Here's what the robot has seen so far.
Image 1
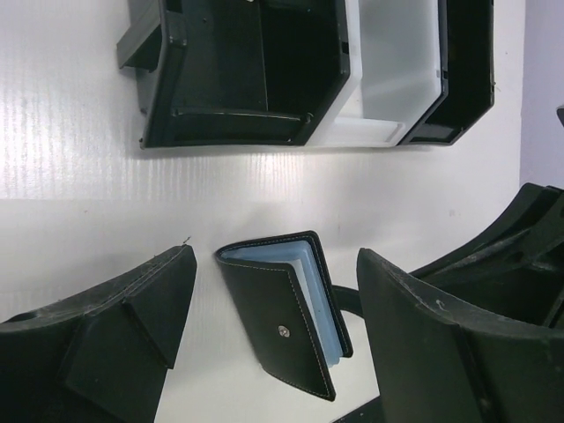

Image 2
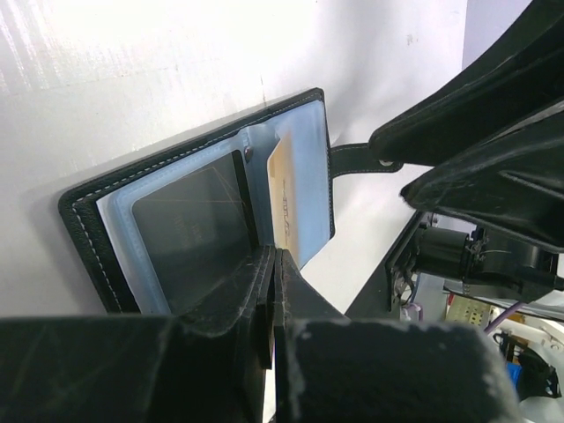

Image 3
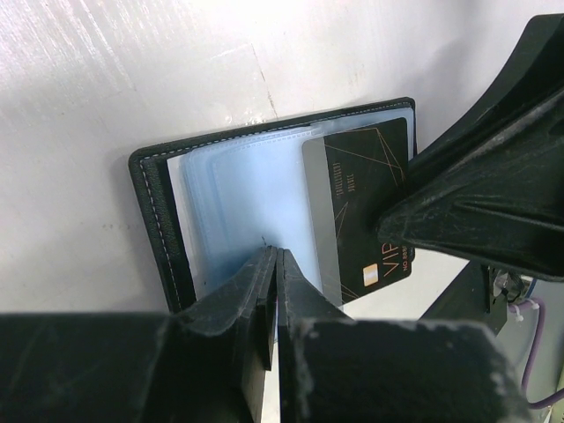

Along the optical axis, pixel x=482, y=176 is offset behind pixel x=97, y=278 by 2.7 centimetres.
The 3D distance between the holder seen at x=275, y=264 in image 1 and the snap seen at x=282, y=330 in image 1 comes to 5.1 centimetres.
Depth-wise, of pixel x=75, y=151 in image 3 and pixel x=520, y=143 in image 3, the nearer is pixel x=75, y=151 in image 3.
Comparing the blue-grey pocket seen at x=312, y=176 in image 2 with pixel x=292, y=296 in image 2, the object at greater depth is the blue-grey pocket seen at x=312, y=176 in image 2.
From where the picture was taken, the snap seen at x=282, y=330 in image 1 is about 22.8 centimetres away.
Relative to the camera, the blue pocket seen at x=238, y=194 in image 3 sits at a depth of 13.6 centimetres.
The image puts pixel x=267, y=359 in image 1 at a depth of 26.3 centimetres.
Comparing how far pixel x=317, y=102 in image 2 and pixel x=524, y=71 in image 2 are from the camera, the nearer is pixel x=524, y=71 in image 2.
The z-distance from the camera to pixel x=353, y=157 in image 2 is 22.6 centimetres.
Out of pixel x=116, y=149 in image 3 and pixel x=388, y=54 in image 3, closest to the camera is pixel x=116, y=149 in image 3.
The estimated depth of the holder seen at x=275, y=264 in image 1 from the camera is 20.7 centimetres.
